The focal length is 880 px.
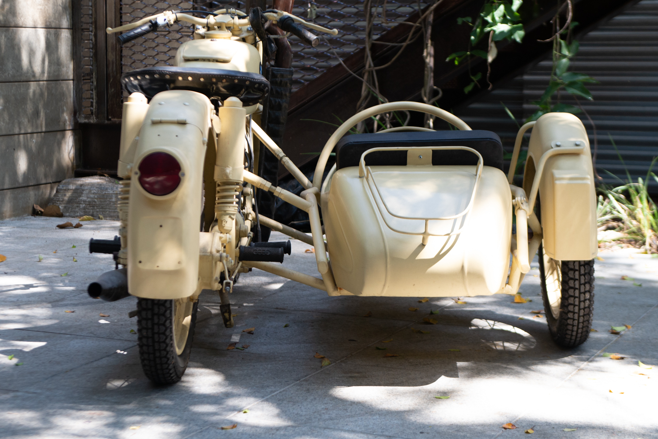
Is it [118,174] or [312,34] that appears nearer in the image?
[118,174]

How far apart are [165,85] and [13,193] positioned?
4.17 m

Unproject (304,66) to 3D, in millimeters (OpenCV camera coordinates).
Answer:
(-215, -1333, 7571)

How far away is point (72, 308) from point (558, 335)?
237 cm

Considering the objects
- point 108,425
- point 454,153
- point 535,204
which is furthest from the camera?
point 535,204

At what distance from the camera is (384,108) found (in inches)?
160

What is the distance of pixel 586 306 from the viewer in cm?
367

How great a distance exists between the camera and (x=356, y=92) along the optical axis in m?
7.05

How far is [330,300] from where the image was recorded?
186 inches

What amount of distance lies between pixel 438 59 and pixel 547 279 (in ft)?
10.4

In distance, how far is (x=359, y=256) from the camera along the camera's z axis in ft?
10.7

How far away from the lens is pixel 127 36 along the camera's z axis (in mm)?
3918

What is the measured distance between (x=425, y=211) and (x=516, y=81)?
15.6 ft

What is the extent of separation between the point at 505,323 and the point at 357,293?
1.23 meters

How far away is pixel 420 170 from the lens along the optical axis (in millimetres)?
3604

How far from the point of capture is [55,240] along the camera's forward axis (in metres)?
6.21

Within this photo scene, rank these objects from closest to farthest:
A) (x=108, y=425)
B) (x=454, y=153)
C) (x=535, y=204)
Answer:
(x=108, y=425) → (x=454, y=153) → (x=535, y=204)

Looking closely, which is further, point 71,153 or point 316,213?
point 71,153

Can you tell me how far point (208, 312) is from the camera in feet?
14.6

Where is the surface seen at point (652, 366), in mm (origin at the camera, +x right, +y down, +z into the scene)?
(1303, 592, 3617)

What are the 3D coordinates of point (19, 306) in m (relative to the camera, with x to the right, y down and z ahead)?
(-1.58, 0.44, 4.43)

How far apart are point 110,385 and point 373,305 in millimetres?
1735
